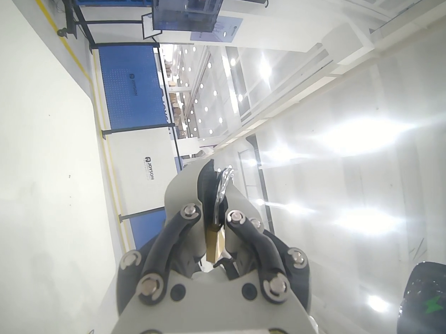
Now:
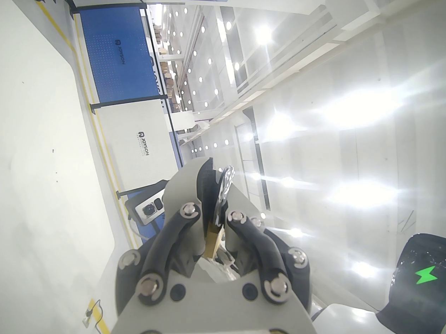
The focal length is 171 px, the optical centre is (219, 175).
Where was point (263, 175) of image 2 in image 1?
[266, 201]
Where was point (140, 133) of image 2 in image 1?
[147, 158]
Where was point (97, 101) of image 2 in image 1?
[109, 127]
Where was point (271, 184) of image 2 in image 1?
[275, 210]
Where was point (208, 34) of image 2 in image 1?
[214, 69]
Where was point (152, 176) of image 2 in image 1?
[155, 200]
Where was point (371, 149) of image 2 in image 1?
[375, 175]
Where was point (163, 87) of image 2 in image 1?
[171, 115]
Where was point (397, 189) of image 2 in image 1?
[405, 217]
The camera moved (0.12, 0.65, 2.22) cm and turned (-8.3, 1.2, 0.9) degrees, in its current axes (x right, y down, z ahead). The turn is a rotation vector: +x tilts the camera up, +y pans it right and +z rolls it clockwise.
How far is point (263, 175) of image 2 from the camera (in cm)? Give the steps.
Same point in image 1: (266, 201)
Lens distortion: small
Corrected for the turn = (266, 201) rotated by (8.3, -1.2, -0.9) degrees = (262, 175)
Shift in x = 262 - 263 = -1 px, too small to triangulate
Depth by eye ≈ 579.2 cm
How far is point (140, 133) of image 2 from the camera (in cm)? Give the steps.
Same point in image 1: (147, 158)
Lens distortion: small
Corrected for the turn = (147, 158) rotated by (8.3, -1.2, -0.9) degrees = (140, 133)
Shift in x = 140 - 140 = 0 px, too small to triangulate
Depth by eye ≈ 281.4 cm
